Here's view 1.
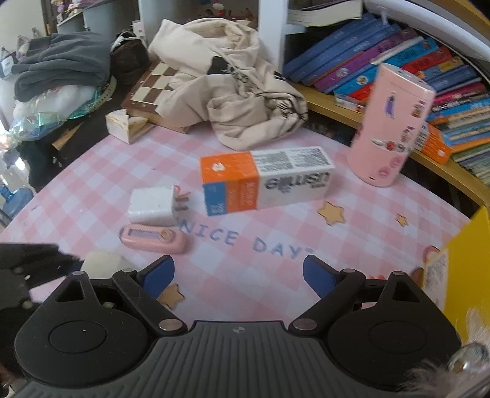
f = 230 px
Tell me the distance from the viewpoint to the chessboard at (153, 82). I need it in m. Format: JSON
{"result_m": 0.353}
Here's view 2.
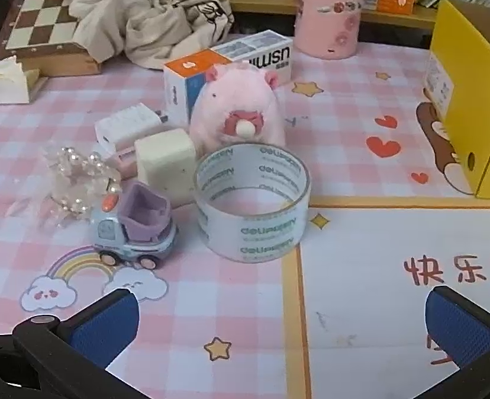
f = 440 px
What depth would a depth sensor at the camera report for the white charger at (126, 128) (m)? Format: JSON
{"result_m": 0.383}
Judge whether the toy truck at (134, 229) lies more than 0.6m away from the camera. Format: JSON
{"result": false}
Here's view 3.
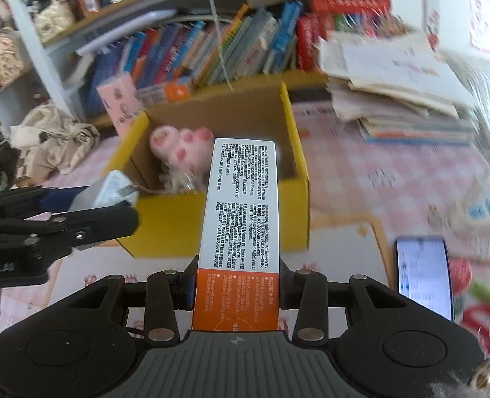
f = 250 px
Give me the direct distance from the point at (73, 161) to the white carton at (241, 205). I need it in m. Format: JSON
{"result_m": 0.626}
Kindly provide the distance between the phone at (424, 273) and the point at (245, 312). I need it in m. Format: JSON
{"result_m": 0.252}
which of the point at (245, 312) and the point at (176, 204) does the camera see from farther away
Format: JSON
{"result": "point at (176, 204)"}
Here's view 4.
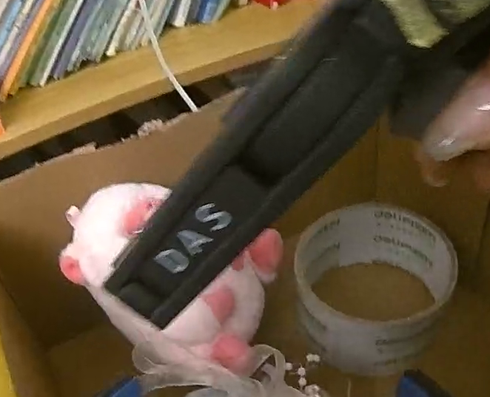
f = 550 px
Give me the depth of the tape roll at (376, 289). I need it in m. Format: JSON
{"result_m": 0.309}
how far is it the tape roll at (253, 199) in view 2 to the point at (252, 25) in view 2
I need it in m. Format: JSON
{"result_m": 0.379}
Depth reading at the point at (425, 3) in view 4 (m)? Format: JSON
{"result_m": 0.092}
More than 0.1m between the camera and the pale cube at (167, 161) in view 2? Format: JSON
{"result": true}
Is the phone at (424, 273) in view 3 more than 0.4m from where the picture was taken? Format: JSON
{"result": false}
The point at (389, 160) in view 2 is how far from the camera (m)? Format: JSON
{"result_m": 0.395}
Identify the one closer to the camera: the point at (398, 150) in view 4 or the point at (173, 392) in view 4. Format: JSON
{"result": "point at (173, 392) in view 4"}
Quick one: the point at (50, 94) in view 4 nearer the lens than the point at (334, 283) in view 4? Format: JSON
{"result": false}
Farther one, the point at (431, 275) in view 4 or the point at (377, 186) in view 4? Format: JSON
{"result": "point at (377, 186) in view 4"}
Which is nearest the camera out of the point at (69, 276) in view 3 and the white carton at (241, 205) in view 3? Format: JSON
{"result": "white carton at (241, 205) in view 3"}
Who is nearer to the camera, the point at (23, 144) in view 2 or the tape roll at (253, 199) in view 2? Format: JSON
{"result": "tape roll at (253, 199) in view 2"}
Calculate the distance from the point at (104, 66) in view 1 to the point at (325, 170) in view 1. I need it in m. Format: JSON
{"result_m": 0.427}
